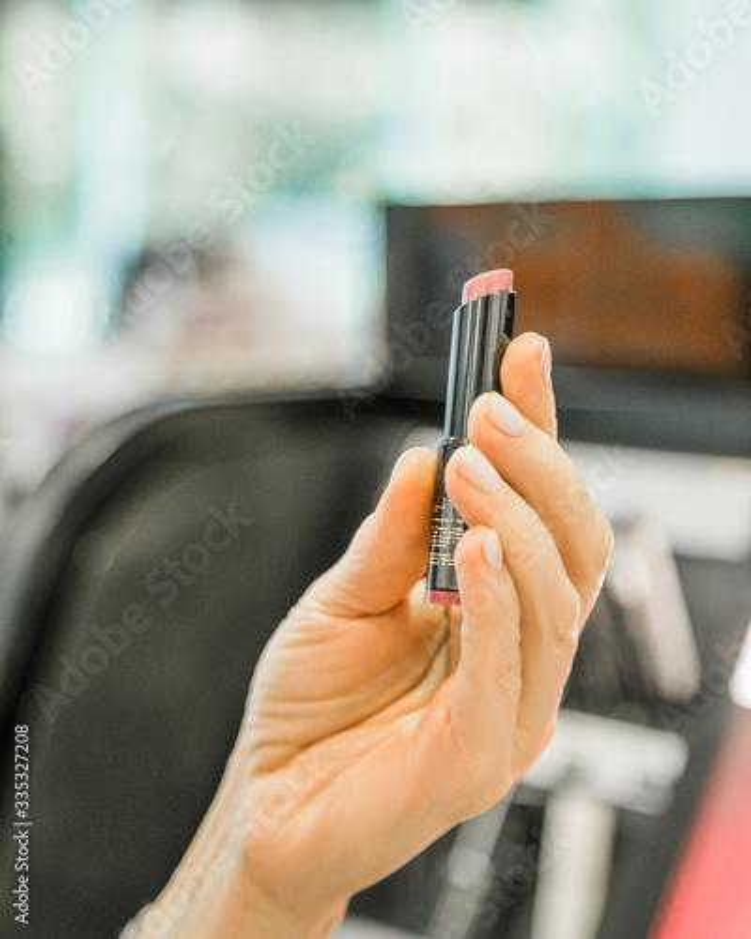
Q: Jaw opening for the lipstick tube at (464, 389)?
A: 0.5 inches
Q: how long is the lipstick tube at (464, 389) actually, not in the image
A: 3.1 inches
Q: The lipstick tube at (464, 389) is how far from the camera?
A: 13.1 inches
